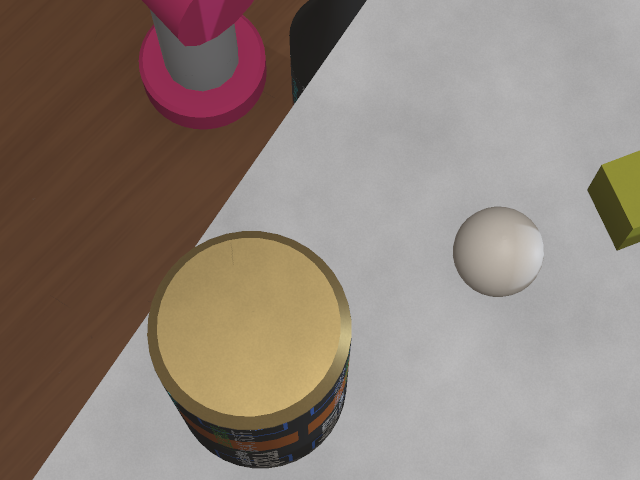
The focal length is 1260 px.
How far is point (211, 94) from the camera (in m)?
1.12
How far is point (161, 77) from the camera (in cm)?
112.4
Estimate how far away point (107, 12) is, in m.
1.18
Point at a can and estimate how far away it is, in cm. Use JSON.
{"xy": [253, 346], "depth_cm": 45.1}
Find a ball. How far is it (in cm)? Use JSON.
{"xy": [498, 251], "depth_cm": 53.6}
